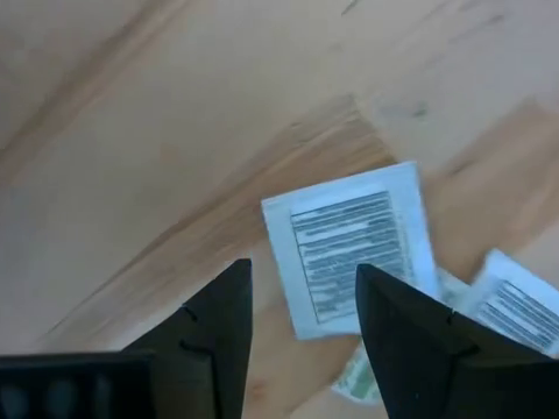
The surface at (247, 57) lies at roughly 0.119 m from the camera.
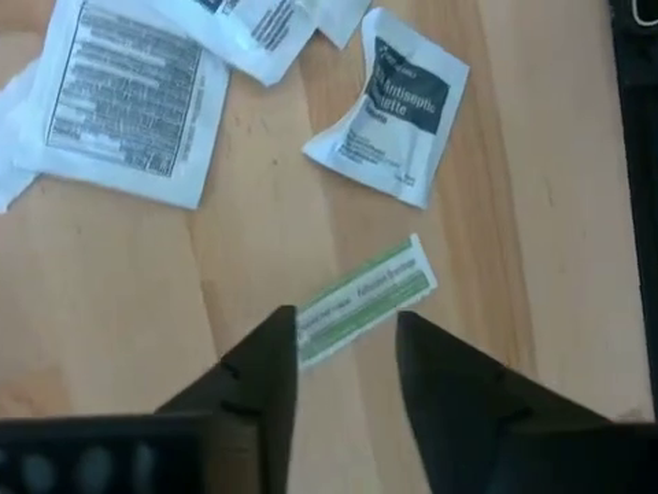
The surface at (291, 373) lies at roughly 0.085 m from the camera.
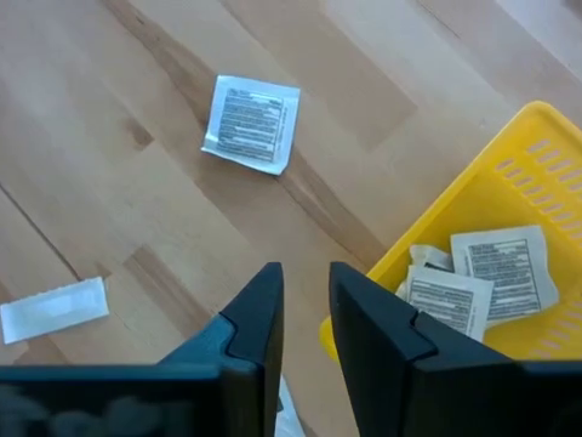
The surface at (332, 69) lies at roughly 0.245 m from the camera.
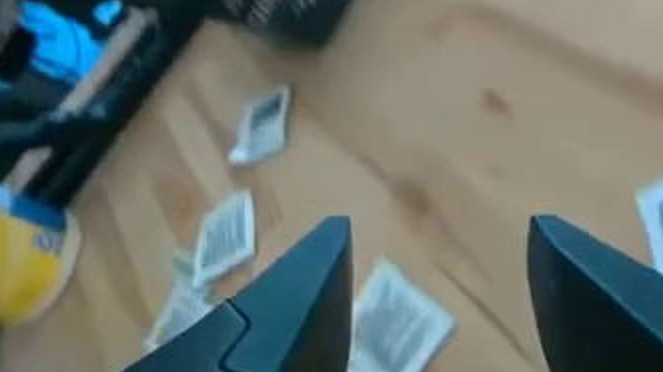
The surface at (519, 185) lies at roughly 0.308 m from the camera.
